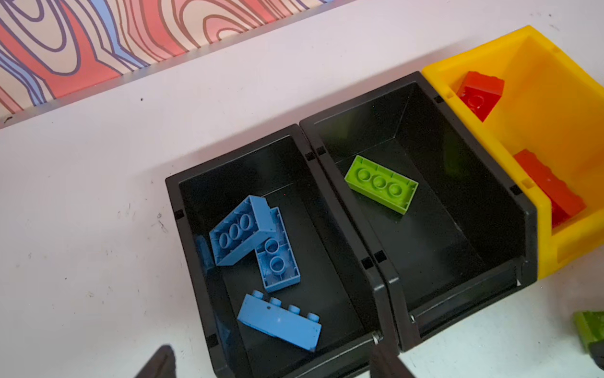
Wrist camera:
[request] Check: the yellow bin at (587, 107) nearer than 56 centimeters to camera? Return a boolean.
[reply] True
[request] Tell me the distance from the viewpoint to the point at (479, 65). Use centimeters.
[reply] Approximately 31.8 centimeters.
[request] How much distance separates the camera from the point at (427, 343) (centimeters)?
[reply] Approximately 27.8 centimeters.
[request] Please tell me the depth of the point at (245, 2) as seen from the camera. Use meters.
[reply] Approximately 0.442 meters.
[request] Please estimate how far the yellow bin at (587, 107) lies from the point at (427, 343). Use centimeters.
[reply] Approximately 23.3 centimeters.
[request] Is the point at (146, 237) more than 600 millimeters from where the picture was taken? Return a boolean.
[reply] False
